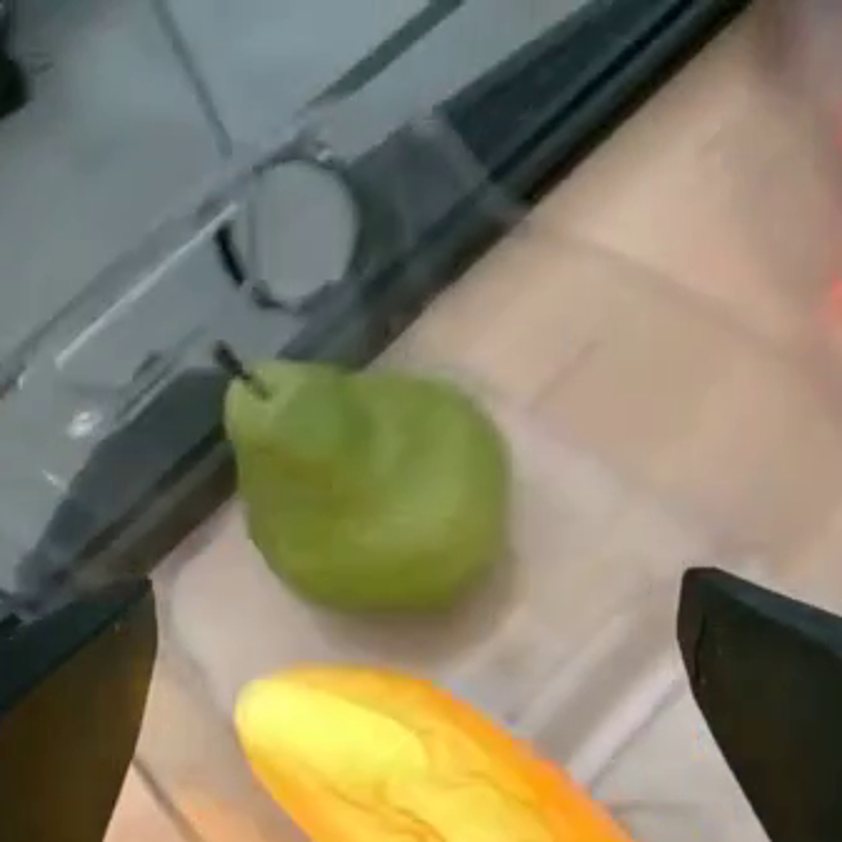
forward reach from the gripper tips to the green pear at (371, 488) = 10.3 centimetres
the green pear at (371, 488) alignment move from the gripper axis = left: 0.2 centimetres, down: 2.6 centimetres
